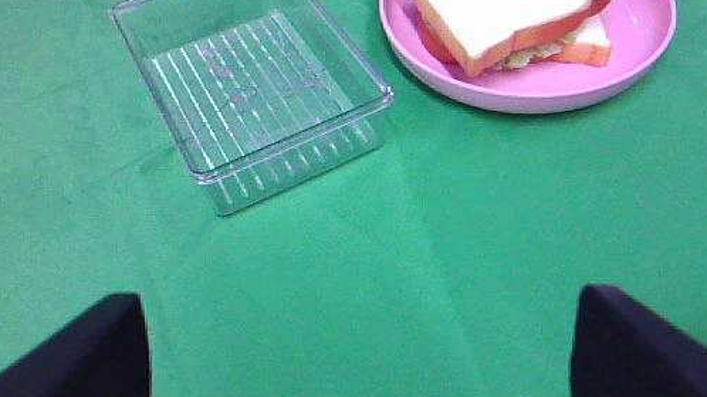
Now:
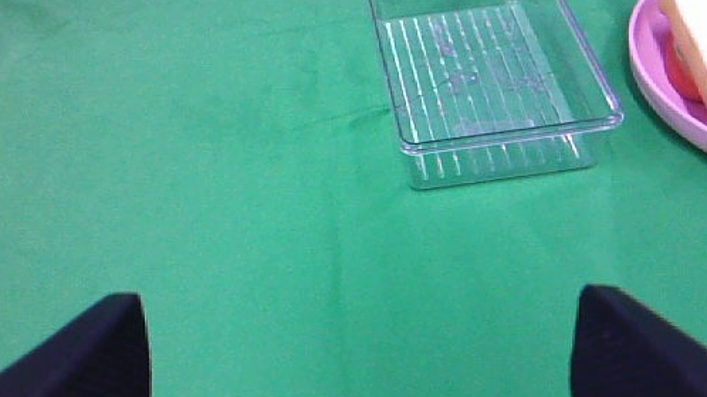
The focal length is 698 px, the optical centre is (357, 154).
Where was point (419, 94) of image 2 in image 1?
[204, 121]
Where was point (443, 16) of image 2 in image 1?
[209, 39]
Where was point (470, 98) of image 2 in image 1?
[255, 112]
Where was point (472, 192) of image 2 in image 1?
[278, 201]
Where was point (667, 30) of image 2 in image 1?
[414, 6]
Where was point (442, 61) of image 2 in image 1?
[219, 84]
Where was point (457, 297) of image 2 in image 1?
[288, 306]
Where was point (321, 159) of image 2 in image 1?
[119, 214]
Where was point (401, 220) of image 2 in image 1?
[216, 250]
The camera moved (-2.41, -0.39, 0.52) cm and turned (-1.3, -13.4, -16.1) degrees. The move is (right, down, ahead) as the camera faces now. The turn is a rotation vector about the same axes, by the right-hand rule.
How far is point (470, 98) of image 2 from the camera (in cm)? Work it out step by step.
Same point in image 1: (255, 112)
Lens distortion: small
With the camera's turn undone = (255, 112) rotated by (1.3, 13.4, 16.1) degrees = (435, 93)
Parallax in x = 435 - 470 = -35 px
Pixels from centre = 435 - 357 = 78 px
Depth = (focal length * move right - pixels from centre * move ahead) / parallax = (698 * (-2.41) - 78 * 0.52) / (-35) = (-1682.18 - 40.56) / (-35) = -1722.74 / (-35) = 49.2 cm
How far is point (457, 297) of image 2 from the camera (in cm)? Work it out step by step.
Same point in image 1: (288, 306)
Lens distortion: small
With the camera's turn undone = (288, 306) rotated by (1.3, 13.4, 16.1) degrees = (413, 287)
Parallax in x = 413 - 457 = -44 px
Pixels from centre = 413 - 357 = 56 px
Depth = (focal length * move right - pixels from centre * move ahead) / parallax = (698 * (-2.41) - 56 * 0.52) / (-44) = (-1682.18 - 29.12) / (-44) = -1711.3 / (-44) = 38.9 cm
